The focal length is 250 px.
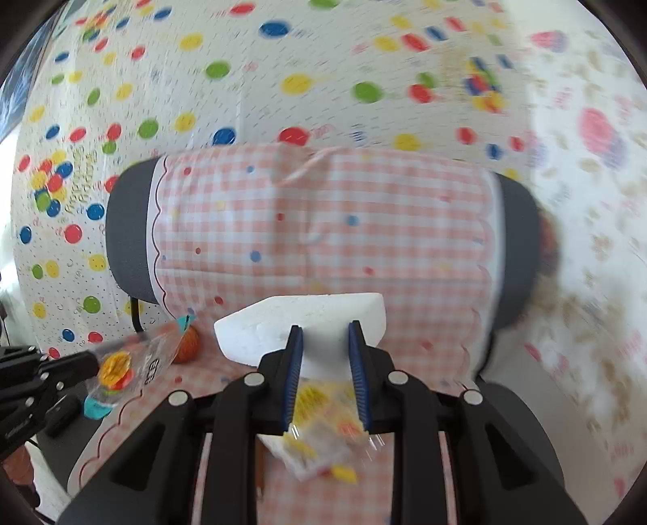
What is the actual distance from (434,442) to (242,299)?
0.331 meters

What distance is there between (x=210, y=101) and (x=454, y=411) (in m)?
0.517

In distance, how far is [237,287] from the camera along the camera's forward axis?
13.40 inches

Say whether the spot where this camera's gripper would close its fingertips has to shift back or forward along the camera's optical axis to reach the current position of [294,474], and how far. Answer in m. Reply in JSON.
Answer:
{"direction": "forward", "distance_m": 0.080}

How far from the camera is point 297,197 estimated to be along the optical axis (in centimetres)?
31.6

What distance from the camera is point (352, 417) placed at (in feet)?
0.761

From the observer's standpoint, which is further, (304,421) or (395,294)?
(395,294)

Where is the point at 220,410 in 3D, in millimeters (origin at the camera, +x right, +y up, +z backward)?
(-30, -41, -61)

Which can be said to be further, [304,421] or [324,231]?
[324,231]

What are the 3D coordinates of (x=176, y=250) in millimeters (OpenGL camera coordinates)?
(-233, 35, -349)

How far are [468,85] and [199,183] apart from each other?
1.848ft

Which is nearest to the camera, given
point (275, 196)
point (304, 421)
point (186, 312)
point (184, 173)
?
point (304, 421)

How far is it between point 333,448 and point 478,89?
0.681 metres

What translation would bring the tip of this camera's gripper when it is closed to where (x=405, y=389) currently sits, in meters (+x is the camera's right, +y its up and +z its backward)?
(0.025, 0.000, 0.060)

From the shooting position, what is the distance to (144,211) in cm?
35.1

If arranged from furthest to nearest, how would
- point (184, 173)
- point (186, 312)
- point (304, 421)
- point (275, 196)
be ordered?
point (186, 312), point (184, 173), point (275, 196), point (304, 421)

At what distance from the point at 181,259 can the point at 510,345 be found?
0.811 meters

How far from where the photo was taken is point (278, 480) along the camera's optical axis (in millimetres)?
204

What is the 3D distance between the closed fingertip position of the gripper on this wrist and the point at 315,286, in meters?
0.210

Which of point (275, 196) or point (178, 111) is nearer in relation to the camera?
point (275, 196)

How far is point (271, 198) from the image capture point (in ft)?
1.010

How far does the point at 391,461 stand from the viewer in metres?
0.236

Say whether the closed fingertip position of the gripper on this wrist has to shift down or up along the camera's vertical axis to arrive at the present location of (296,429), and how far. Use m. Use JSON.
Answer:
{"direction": "down", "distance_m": 0.124}

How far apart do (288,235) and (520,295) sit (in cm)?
38.7

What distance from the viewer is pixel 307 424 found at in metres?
0.222

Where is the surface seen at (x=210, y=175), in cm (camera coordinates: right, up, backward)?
(-16.9, 14.5, -32.8)

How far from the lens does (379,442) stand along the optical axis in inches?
10.40
